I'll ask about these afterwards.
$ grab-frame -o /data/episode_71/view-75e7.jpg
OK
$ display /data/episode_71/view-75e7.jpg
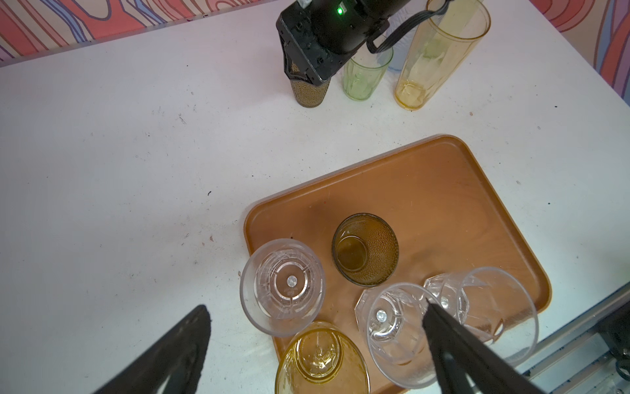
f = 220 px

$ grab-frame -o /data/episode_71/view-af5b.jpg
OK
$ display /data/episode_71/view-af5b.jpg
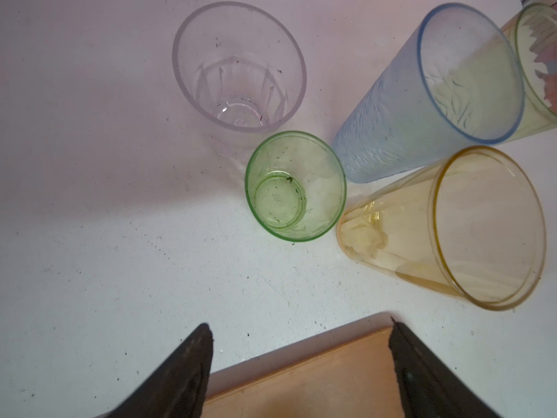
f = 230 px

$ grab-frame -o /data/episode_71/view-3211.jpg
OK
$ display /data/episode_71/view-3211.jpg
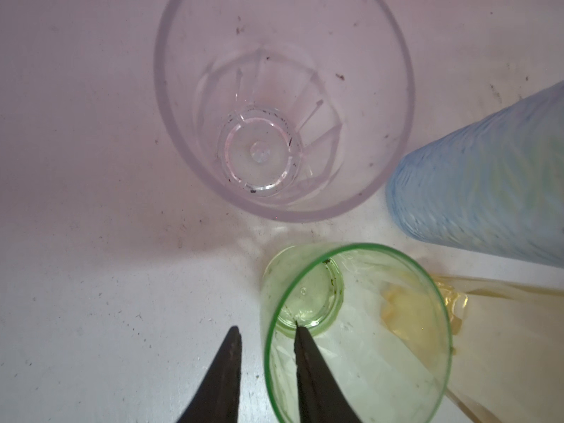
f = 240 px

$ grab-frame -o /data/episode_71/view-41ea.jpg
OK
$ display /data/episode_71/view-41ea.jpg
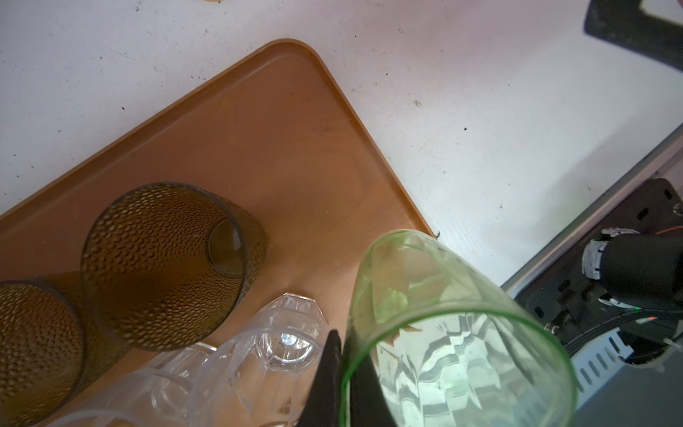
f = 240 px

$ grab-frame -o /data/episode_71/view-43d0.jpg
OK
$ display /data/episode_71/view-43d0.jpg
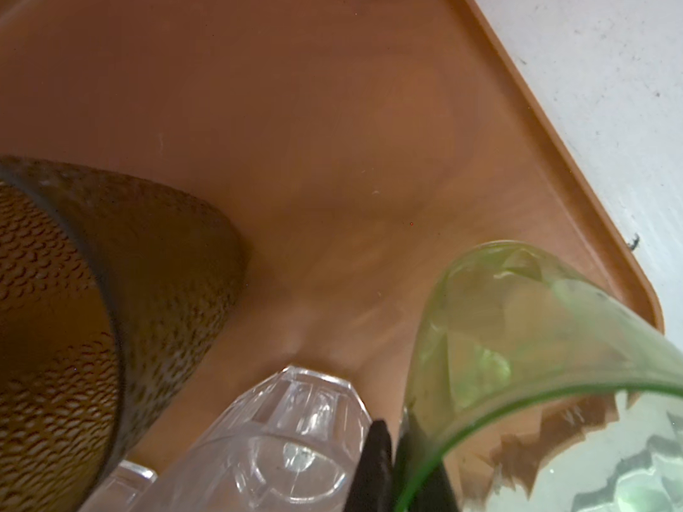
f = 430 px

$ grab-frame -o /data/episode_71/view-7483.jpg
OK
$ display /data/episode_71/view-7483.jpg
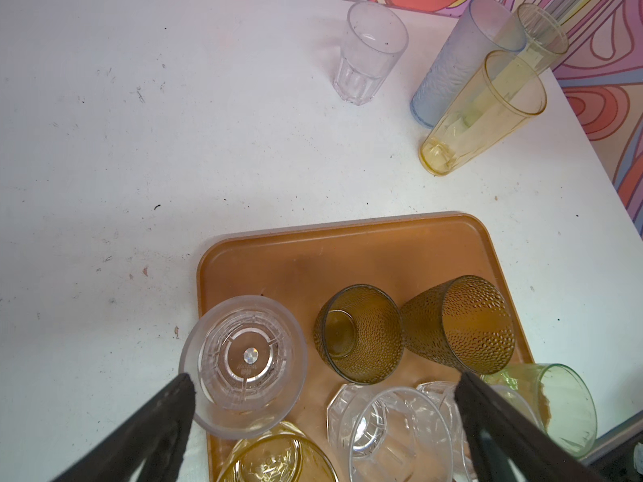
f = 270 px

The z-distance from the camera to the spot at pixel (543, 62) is 0.338m.
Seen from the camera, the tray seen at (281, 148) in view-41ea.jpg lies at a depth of 0.220m.
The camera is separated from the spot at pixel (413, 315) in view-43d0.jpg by 0.178m.
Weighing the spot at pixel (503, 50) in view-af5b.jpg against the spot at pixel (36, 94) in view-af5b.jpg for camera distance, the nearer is the spot at pixel (503, 50) in view-af5b.jpg.
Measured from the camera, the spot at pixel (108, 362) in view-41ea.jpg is 0.147m away.
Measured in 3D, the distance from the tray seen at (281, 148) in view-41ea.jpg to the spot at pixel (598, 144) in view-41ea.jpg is 0.325m.
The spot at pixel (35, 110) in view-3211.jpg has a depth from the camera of 0.130m.
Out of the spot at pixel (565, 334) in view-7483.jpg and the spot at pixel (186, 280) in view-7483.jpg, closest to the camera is the spot at pixel (186, 280) in view-7483.jpg.
